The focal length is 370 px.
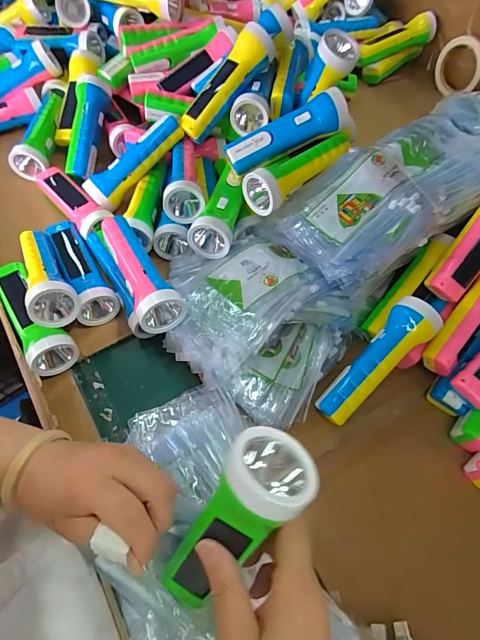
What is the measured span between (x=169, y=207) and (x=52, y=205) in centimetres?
39.0

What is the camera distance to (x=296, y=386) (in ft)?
1.373

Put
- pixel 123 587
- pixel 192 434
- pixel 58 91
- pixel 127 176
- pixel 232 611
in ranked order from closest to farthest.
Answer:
pixel 232 611, pixel 123 587, pixel 192 434, pixel 127 176, pixel 58 91

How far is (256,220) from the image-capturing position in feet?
1.685

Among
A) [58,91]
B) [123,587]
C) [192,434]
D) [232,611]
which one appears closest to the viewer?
[232,611]

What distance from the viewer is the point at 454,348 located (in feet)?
1.379

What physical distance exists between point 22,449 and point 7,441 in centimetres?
1.4

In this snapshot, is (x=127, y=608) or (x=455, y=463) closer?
(x=127, y=608)

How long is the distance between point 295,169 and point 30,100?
500 millimetres

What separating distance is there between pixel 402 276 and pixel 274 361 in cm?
20.6

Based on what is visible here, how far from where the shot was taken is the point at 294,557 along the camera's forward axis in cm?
22.7

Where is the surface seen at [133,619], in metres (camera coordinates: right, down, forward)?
(-0.091, 0.256, 0.308)

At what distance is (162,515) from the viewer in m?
0.247

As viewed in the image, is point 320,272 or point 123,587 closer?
point 123,587

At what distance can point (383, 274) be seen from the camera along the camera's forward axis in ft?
1.435

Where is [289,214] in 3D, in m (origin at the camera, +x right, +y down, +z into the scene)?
(0.062, -0.134, 0.477)

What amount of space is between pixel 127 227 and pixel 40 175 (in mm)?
218

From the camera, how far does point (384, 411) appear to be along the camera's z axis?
17.50 inches

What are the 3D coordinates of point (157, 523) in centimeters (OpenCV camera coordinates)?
(-5.6, 13.7, 24.5)

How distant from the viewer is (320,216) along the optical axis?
459 millimetres

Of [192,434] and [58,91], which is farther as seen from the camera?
[58,91]

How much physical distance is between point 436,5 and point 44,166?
0.850 m

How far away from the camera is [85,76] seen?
63.7 centimetres
